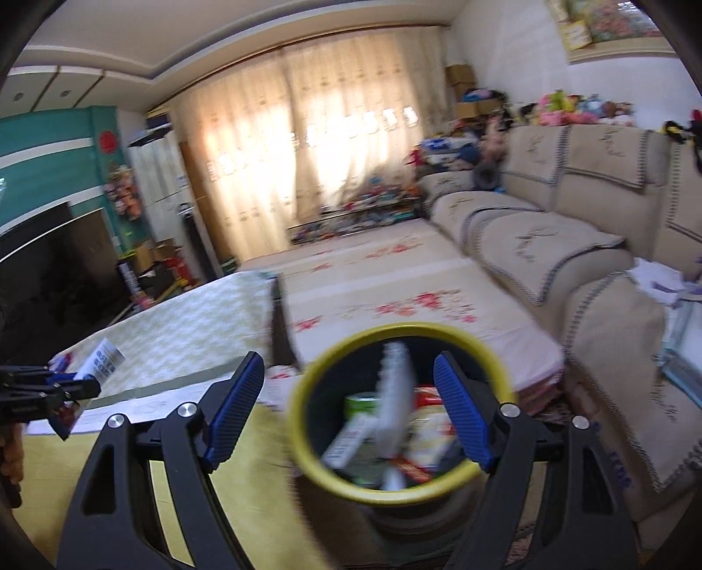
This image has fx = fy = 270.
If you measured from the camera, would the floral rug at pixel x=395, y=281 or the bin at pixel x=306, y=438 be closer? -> bin
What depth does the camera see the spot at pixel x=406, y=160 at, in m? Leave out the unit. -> 2.55
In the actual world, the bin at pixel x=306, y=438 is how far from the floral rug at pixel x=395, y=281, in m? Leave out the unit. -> 1.30
